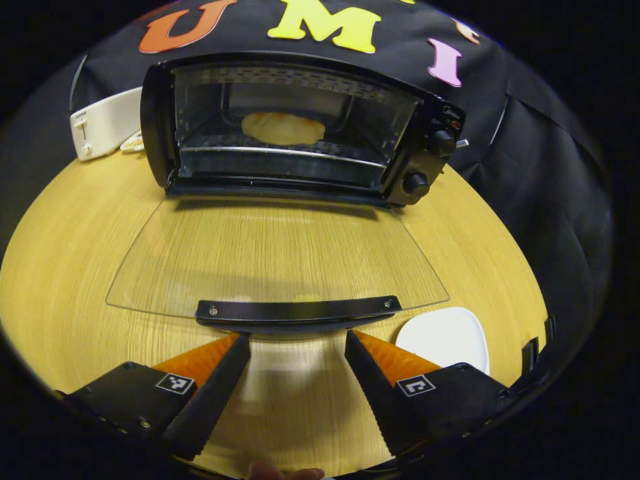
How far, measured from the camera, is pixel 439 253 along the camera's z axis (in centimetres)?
24.3

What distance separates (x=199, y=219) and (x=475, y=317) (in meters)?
0.32

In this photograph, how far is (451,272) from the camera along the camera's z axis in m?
0.23

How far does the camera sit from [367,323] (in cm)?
13.7

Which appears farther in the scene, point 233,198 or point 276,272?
point 233,198

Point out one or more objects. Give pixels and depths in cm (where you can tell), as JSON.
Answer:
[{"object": "wooden table", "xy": [66, 267]}, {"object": "white toaster", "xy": [103, 123]}, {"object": "glass door", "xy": [279, 256]}, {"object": "electric oven", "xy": [306, 133], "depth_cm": 20.1}, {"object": "white plate", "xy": [446, 336], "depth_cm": 16.1}]

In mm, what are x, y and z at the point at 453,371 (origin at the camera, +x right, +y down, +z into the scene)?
(65, 69, 66)

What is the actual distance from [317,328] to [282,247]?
0.09 m

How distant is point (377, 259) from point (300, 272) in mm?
82

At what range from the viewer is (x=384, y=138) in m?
0.22

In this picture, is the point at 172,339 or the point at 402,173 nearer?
the point at 172,339

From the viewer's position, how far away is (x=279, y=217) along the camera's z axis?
0.22 meters

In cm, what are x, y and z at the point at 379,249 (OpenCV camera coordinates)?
(6.3, 1.1, 22.0)

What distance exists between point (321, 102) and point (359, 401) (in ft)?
1.54

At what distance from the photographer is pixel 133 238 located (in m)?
0.15

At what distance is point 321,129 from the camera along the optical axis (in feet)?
0.69

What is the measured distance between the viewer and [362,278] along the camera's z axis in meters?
0.19

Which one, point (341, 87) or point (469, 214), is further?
point (469, 214)
